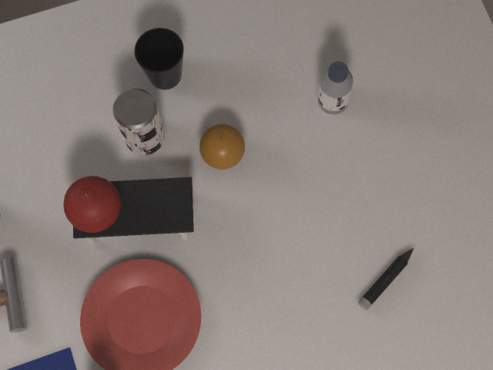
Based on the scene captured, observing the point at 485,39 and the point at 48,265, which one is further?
the point at 485,39

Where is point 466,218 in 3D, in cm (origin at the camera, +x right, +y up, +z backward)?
(34.4, -5.2, -139.8)

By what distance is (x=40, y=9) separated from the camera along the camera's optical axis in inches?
99.38

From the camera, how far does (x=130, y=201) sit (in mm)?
1355

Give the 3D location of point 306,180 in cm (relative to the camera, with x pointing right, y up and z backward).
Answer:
(9.5, 0.7, -142.4)

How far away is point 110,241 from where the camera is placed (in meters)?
1.401

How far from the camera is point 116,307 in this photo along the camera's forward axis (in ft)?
4.474

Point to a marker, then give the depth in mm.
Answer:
(384, 280), 1352 mm

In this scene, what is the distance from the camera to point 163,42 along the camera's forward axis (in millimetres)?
1446

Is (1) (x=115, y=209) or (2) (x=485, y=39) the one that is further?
(2) (x=485, y=39)

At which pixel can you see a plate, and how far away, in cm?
(140, 317), 135.8 cm

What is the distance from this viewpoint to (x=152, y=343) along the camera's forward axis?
134.6 cm

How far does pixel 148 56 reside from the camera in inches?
57.41

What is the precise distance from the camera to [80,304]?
137.1 centimetres

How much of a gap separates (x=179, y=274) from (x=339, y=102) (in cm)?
36.8

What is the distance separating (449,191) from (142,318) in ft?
1.703

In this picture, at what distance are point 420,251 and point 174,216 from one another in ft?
1.257

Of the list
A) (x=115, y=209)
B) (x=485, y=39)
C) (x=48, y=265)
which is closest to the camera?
(x=115, y=209)

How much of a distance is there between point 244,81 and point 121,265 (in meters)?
0.367
